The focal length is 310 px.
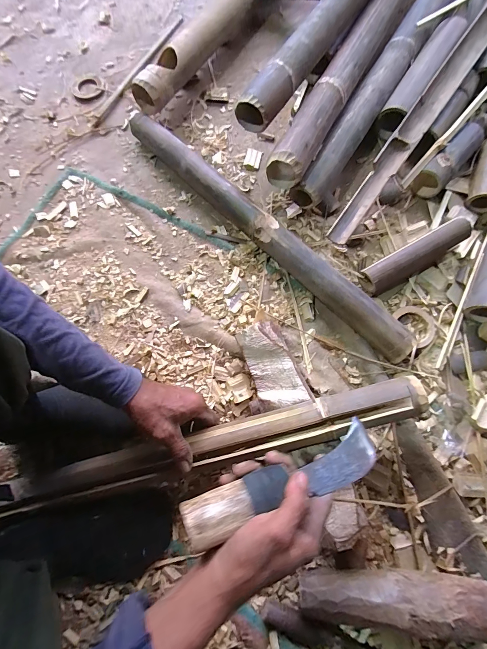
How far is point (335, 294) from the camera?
492 mm

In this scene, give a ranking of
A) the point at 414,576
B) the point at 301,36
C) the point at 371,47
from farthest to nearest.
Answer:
the point at 371,47 → the point at 301,36 → the point at 414,576

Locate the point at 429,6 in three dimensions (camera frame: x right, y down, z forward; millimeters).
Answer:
(380, -651, 630)

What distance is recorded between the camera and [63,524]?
0.42 metres

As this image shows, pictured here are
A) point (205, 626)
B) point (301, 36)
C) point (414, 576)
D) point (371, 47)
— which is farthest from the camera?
point (371, 47)

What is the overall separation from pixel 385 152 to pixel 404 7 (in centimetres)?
41.1

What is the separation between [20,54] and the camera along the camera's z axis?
2.247ft

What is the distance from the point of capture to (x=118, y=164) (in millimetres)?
622

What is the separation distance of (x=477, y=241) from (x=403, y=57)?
0.39m

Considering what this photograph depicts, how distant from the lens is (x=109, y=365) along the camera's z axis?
36.4 cm

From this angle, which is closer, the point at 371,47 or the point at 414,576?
the point at 414,576

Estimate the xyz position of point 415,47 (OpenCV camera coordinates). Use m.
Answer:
(0.342, -0.551, 0.613)

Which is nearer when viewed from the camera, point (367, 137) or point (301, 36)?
point (301, 36)

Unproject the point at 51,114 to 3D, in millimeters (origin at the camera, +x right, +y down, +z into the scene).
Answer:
(-405, -444, 651)

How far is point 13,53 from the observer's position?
2.244 ft

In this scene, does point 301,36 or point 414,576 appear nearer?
point 414,576

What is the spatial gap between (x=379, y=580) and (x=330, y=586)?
6.6 cm

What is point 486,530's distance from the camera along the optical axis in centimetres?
45.6

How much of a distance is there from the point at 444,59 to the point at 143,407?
803 mm

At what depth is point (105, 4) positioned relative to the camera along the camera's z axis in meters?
0.72

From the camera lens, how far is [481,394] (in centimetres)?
49.2

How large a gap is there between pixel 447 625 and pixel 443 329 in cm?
39.5

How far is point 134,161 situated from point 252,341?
1.496ft
